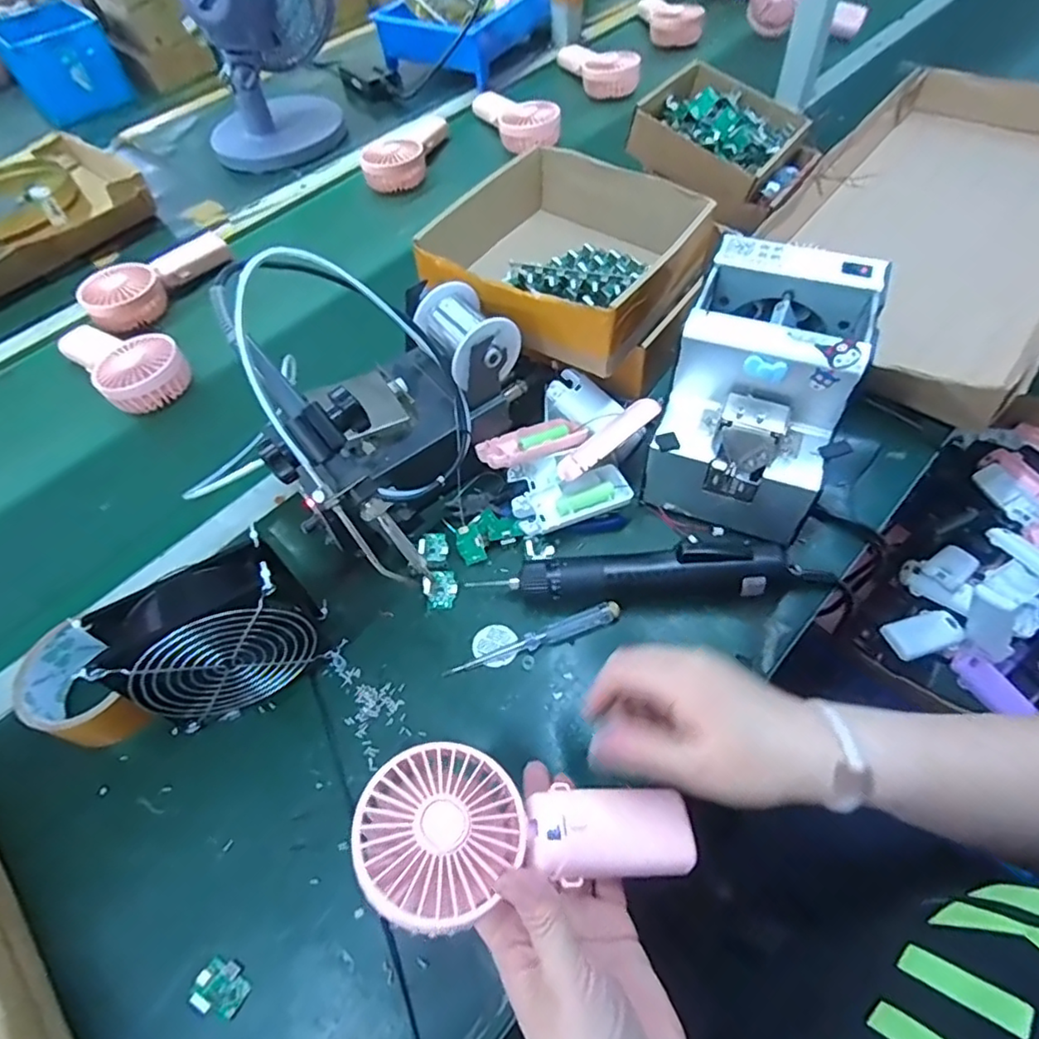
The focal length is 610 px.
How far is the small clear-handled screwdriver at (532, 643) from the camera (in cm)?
46.3
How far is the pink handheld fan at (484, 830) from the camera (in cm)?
33.2
